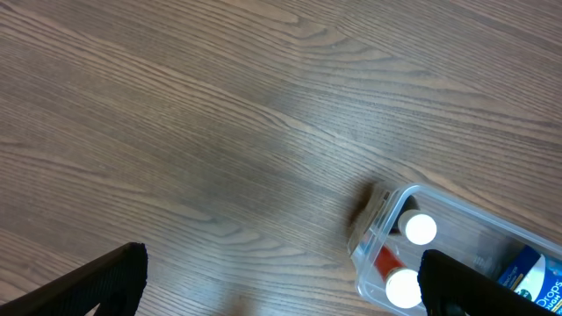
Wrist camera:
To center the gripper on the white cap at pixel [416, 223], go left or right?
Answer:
right
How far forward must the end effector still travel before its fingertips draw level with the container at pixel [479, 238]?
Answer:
0.229 meters
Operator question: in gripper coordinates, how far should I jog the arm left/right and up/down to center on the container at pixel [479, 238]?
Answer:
right: 0.268 meters, then down: 0.195 meters
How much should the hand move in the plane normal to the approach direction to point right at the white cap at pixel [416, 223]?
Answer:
right: 0.125 meters, then down: 0.098 meters
